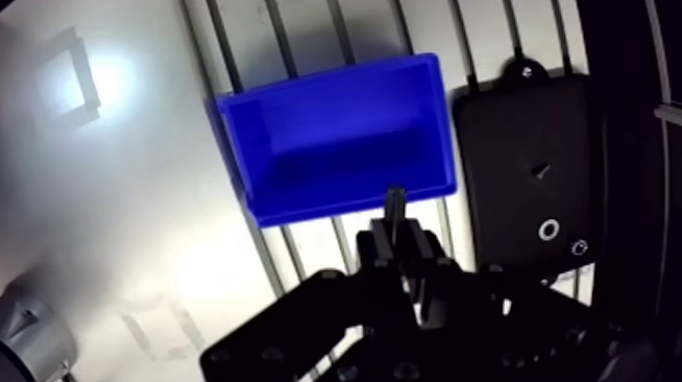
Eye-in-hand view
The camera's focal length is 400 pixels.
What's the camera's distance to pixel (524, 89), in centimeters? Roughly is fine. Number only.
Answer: 31
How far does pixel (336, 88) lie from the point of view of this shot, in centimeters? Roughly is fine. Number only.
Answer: 33
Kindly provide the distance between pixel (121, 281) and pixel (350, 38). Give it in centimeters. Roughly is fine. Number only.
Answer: 35
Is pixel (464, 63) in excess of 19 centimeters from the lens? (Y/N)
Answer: Y
